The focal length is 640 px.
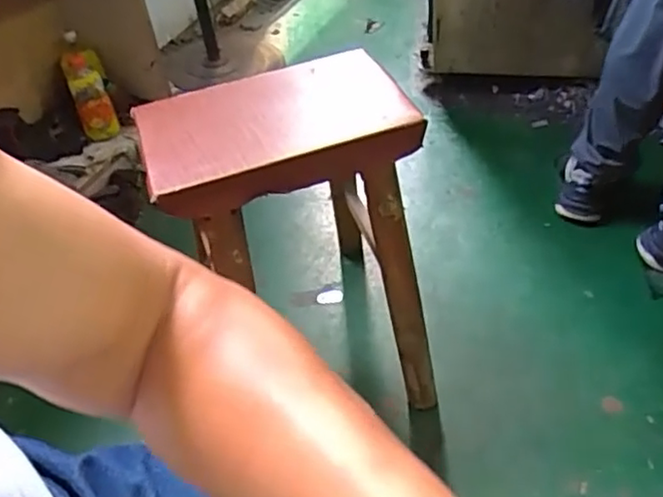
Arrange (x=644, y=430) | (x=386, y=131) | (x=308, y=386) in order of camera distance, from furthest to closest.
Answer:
(x=644, y=430) → (x=386, y=131) → (x=308, y=386)

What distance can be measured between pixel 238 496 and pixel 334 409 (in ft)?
0.181

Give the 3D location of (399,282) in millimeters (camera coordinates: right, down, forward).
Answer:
(102, 47, 960)

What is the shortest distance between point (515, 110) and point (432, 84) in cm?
26.5

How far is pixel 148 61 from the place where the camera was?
164.7 centimetres

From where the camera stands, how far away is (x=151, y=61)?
164.2 cm

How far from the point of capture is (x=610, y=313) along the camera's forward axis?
122.0 centimetres

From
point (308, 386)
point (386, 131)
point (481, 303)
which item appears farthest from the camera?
point (481, 303)

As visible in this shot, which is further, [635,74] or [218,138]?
[635,74]

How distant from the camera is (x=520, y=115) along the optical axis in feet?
5.631

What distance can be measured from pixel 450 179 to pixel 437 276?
1.031ft

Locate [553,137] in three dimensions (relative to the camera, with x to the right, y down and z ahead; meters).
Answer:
(0.570, -0.288, 1.621)

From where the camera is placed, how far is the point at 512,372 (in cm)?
119.4

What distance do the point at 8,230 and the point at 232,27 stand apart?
7.180ft

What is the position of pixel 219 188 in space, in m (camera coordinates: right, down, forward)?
(-0.143, -0.078, 0.823)

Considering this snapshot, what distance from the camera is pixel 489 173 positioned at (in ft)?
5.061

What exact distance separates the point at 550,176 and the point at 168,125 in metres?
0.980

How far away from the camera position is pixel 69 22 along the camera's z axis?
5.464ft

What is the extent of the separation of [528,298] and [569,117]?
677mm

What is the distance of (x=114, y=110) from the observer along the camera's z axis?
1642 mm

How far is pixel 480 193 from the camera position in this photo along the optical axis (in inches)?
58.86

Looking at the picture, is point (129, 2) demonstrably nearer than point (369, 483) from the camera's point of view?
No

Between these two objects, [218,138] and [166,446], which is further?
[218,138]
